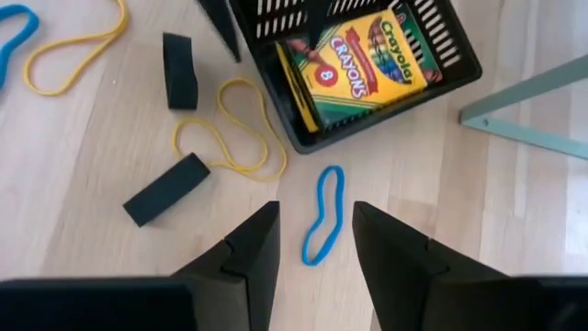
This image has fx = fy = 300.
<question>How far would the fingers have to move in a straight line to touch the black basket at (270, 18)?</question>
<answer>That's about 15.5 centimeters.</answer>
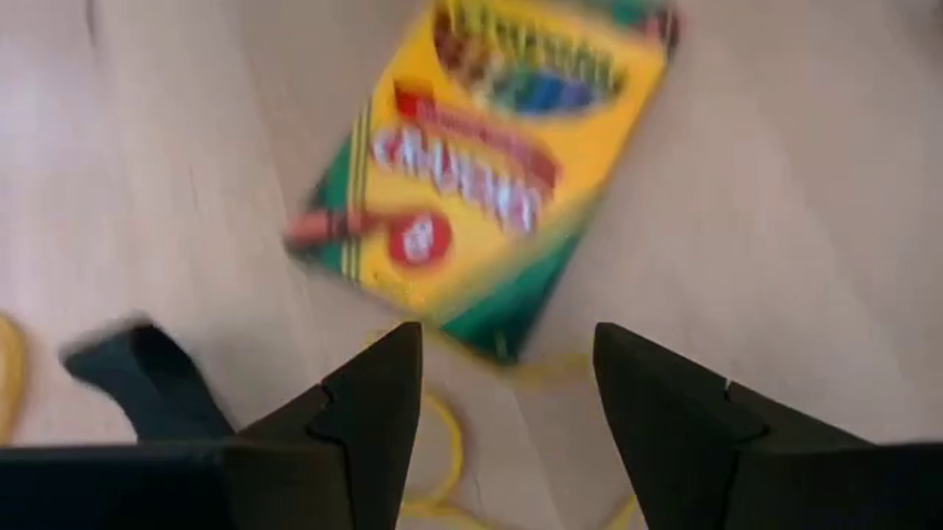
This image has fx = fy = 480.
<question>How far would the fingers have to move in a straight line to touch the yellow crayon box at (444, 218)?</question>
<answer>That's about 4.0 centimeters.</answer>
